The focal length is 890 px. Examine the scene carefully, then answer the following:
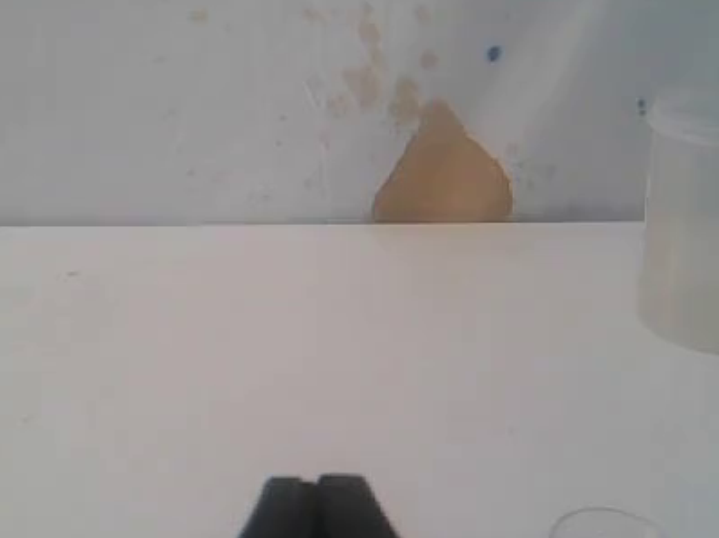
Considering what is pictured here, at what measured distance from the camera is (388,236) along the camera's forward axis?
698 millimetres

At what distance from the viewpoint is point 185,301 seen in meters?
0.60

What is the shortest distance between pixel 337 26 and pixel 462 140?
12.8cm

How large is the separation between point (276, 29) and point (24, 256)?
10.11 inches

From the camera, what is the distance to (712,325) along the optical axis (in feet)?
1.75

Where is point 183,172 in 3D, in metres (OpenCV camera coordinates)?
(-0.140, -0.076, 0.702)

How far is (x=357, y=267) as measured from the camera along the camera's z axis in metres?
0.65

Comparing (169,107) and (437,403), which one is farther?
(169,107)

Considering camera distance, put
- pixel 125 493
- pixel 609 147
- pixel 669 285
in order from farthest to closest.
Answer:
pixel 609 147 → pixel 669 285 → pixel 125 493

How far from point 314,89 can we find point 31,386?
303 mm

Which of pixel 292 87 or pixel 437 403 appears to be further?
pixel 292 87

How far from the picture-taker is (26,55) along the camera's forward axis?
65.8 centimetres

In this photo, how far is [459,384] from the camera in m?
0.51

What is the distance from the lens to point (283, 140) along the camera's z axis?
27.09 inches

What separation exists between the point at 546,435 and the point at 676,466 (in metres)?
0.06

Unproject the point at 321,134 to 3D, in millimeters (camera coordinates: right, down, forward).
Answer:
(-29, -103, 686)

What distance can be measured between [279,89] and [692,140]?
11.87 inches

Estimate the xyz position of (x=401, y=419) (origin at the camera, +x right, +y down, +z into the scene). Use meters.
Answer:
(0.022, 0.080, 0.475)

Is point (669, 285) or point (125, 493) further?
point (669, 285)

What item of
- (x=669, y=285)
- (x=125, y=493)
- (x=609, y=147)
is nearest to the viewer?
(x=125, y=493)

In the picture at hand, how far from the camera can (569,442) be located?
1.500ft

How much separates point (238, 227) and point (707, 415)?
1.252 feet

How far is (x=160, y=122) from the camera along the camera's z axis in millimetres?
682
